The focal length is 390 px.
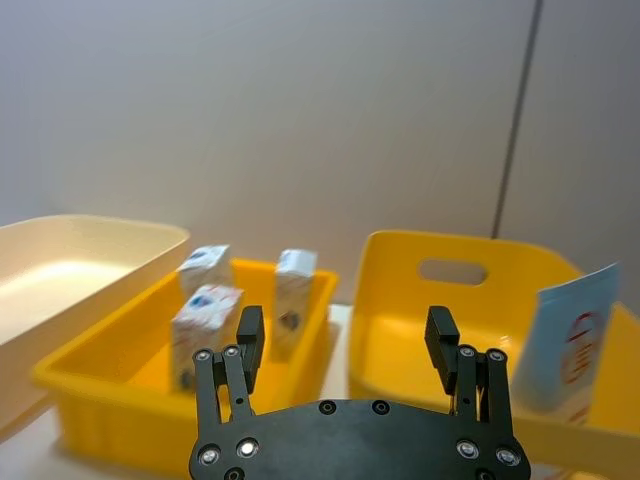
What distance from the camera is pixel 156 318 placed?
15.51 inches

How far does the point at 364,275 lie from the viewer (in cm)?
39.4

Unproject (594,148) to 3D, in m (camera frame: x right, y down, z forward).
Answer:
(0.291, -0.098, 0.416)

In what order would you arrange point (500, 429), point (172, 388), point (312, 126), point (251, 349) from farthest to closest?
point (312, 126) → point (172, 388) → point (251, 349) → point (500, 429)

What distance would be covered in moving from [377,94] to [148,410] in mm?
382

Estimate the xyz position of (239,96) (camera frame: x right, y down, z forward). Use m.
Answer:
(-0.101, -0.177, 0.482)

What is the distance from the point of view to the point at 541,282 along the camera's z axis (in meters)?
0.427

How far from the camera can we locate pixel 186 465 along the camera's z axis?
262mm

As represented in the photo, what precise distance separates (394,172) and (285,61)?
0.600 feet

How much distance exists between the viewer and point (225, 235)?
1.797ft

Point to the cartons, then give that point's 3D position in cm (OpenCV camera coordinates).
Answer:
[207,321], at (-8.0, 5.7, 27.6)

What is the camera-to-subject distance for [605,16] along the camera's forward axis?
0.380m

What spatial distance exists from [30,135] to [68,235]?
0.500 ft

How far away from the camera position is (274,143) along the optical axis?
49.1cm

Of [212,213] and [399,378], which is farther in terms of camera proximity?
[212,213]

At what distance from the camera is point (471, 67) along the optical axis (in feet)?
1.374

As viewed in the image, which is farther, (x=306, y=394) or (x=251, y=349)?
(x=306, y=394)
